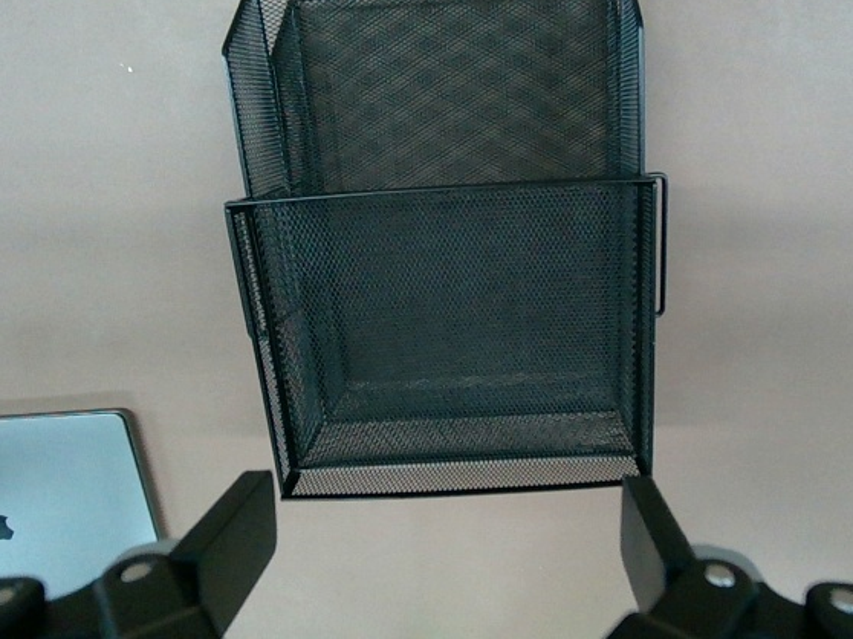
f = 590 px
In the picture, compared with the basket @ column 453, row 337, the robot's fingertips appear lower.
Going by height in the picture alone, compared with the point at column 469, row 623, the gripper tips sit higher.
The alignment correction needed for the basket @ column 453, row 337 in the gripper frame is 0.8 inches left and 1.4 inches down.
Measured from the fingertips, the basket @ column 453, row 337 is 13.9 inches away.
